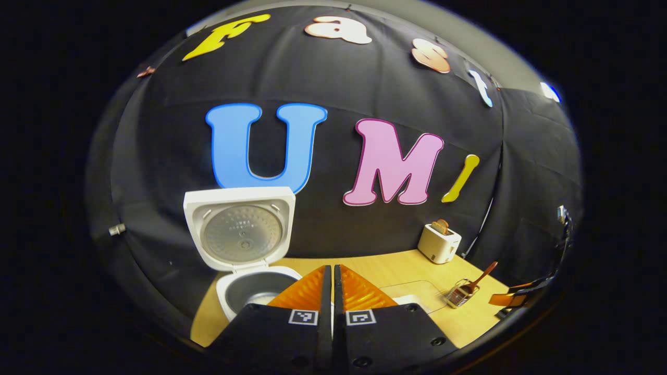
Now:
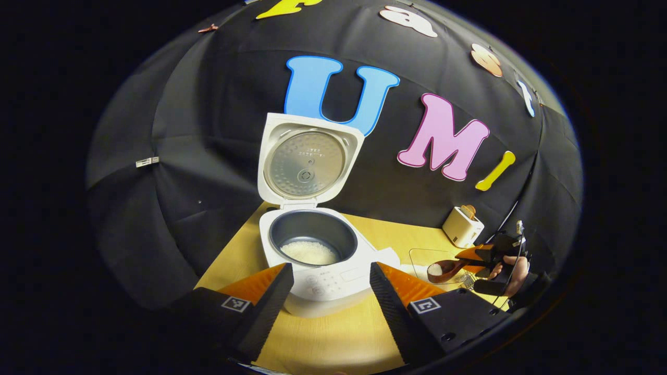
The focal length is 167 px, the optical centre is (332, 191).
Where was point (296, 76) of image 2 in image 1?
[217, 132]
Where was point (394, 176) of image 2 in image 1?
[348, 217]
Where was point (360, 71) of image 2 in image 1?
[281, 112]
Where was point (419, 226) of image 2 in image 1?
[391, 253]
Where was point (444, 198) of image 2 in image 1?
[411, 221]
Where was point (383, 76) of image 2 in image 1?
[307, 112]
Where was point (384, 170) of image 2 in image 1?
[334, 215]
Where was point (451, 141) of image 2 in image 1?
[400, 166]
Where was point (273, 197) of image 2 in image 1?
[222, 266]
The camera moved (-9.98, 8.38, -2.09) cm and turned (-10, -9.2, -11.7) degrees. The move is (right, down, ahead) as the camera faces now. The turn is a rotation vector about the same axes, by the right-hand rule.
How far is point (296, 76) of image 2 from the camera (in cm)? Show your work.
Match in image 1: (217, 132)
Lens distortion: too large to triangulate
Estimated depth ≈ 36.2 cm
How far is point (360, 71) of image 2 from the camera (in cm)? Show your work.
Match in image 1: (281, 112)
Lens distortion: too large to triangulate
Estimated depth ≈ 35.0 cm
